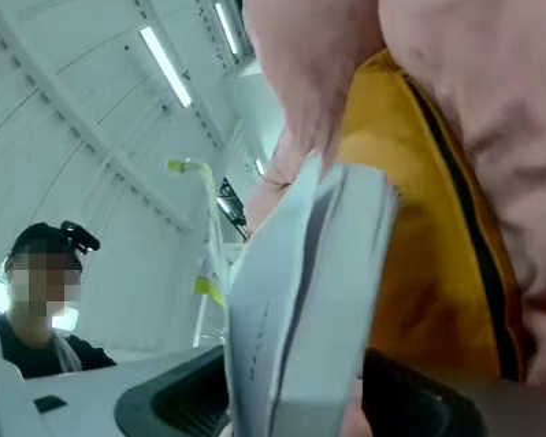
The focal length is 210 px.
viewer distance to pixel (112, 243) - 2.10 meters
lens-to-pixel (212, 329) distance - 2.01 meters
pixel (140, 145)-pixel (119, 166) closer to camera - pixel (119, 166)
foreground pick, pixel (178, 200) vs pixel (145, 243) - pixel (145, 243)
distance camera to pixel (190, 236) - 3.22 meters
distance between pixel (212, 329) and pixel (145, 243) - 1.46 meters
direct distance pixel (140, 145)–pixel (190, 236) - 1.50 meters
